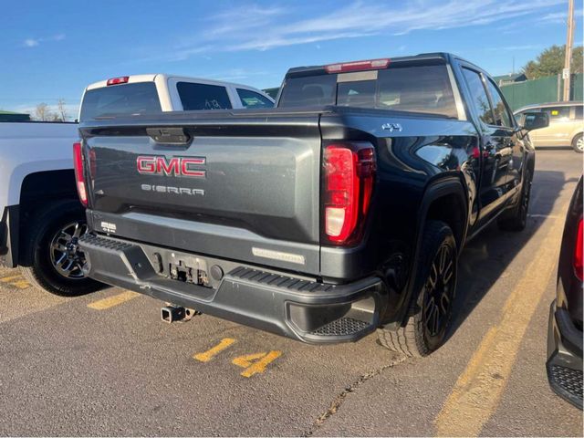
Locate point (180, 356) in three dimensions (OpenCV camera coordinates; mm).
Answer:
(-729, 896, 3074)

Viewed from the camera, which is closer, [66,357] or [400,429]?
[400,429]

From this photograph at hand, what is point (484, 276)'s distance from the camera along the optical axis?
4.46 meters

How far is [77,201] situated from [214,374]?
215 centimetres

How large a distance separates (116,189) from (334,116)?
1566 millimetres

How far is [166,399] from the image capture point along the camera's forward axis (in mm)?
2615

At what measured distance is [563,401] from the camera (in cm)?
251

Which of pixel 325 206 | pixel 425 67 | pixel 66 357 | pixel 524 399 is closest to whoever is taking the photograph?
pixel 325 206

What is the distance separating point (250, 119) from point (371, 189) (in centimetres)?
67

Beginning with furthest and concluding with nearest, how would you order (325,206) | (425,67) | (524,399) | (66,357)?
(425,67)
(66,357)
(524,399)
(325,206)

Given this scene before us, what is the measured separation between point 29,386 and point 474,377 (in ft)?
8.61

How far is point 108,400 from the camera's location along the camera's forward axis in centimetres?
262

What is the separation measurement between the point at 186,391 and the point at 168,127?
149 cm

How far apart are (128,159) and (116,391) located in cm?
135

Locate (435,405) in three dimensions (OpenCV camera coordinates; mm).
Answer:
(768, 998, 2520)

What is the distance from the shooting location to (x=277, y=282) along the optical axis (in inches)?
88.7

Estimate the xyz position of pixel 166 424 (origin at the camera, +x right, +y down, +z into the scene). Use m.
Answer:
(-0.64, 1.05, 2.40)

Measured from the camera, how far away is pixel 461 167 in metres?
3.20

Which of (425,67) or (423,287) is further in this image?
(425,67)

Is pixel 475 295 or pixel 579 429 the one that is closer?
pixel 579 429

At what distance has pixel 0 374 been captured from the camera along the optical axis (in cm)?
291

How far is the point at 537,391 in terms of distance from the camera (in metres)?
2.62

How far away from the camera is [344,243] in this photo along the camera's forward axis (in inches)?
84.6
